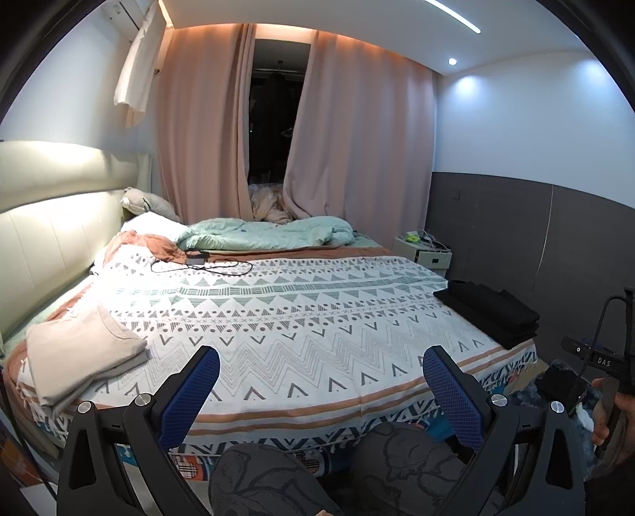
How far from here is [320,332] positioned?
0.647m

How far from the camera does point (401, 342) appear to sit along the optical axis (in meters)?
0.620

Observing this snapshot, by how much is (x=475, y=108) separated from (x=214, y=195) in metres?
2.445

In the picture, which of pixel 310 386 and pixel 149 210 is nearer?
pixel 310 386

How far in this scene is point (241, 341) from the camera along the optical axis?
570mm

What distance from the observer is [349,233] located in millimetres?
1703

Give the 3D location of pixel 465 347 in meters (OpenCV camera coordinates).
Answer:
(0.428, 0.208, 0.597)

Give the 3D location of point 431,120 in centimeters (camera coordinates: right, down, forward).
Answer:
(114.5, -159.2, 192.4)

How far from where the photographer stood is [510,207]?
4.446 feet

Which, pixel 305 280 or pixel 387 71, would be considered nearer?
pixel 305 280

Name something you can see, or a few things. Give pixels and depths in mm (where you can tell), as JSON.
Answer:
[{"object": "folded beige garment", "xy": [79, 353]}, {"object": "bed", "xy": [302, 318], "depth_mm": 714}, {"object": "rumpled green quilt", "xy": [270, 234]}]

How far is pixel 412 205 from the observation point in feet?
7.143

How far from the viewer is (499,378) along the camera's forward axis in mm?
576

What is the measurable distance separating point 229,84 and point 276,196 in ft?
3.582

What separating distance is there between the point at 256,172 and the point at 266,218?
58.5cm

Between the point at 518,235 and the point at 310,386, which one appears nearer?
the point at 310,386

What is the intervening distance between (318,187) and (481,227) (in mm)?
1412

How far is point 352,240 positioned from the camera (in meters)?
1.709
